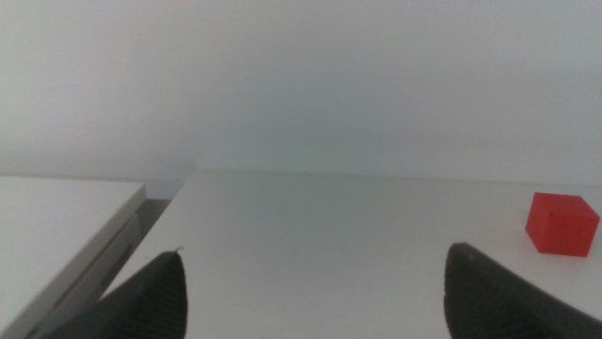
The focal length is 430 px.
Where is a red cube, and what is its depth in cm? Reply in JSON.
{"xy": [562, 224], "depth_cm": 47.4}
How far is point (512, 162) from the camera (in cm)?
64.2
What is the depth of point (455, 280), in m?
0.110
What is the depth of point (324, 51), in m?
0.592
